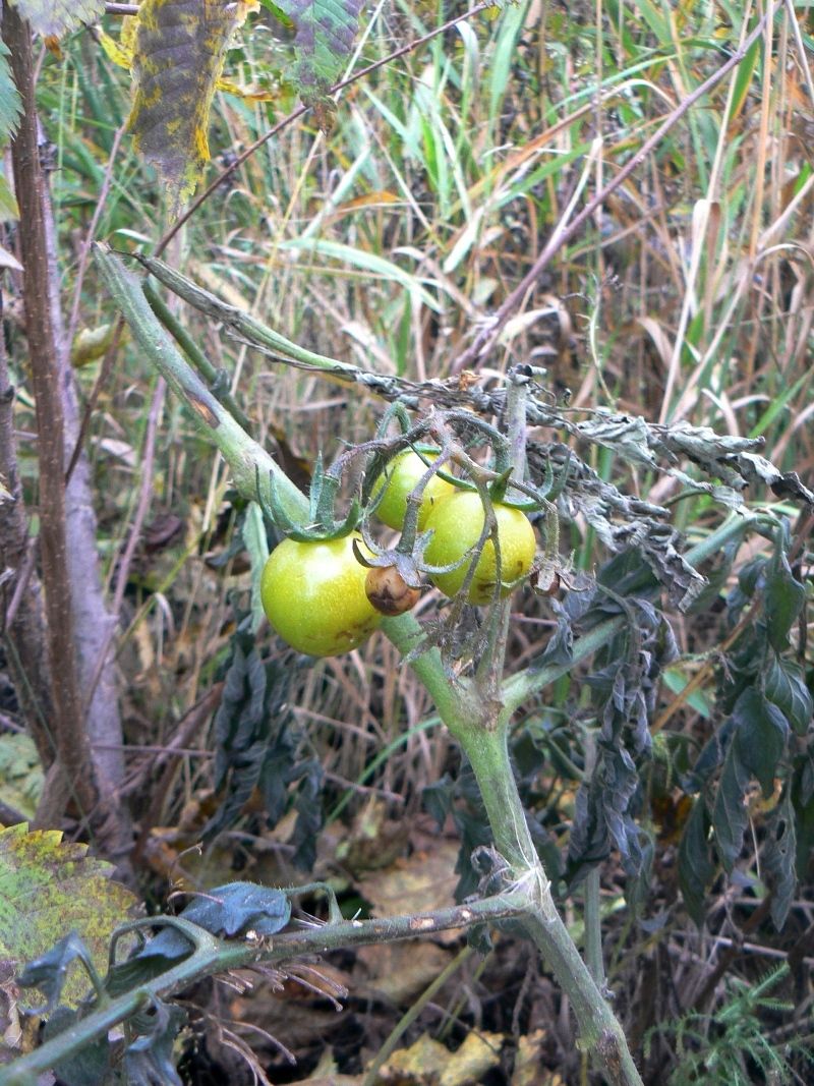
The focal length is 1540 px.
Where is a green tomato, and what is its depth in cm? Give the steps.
Location: (318, 596)
Edges: (283, 539), (351, 648)
Span in the image = sqrt((351 - 283)^2 + (648 - 539)^2) = 128 px
True span ≈ 3.7 cm
Depth = focal length * true span / span in the image = 1540 * 3.7 / 128 = 44.5 cm
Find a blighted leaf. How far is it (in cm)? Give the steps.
Location: (226, 917)
Edges: (138, 956), (287, 897)
Span in the image = sqrt((287 - 138)^2 + (956 - 897)^2) = 160 px
True span ≈ 4.5 cm
Depth = focal length * true span / span in the image = 1540 * 4.5 / 160 = 43.3 cm
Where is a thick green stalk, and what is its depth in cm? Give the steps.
Location: (197, 392)
Edges: (94, 246), (295, 520)
Span in the image = sqrt((295 - 94)^2 + (520 - 246)^2) = 340 px
True span ≈ 11.1 cm
Depth = focal length * true span / span in the image = 1540 * 11.1 / 340 = 50.3 cm
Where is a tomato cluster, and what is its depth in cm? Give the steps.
Location: (360, 593)
Edges: (265, 611), (523, 513)
Span in the image = sqrt((523 - 265)^2 + (611 - 513)^2) = 276 px
True span ≈ 8.0 cm
Depth = focal length * true span / span in the image = 1540 * 8.0 / 276 = 44.6 cm
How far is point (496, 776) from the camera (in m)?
0.476
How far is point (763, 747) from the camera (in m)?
0.545
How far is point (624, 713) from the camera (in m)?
0.519
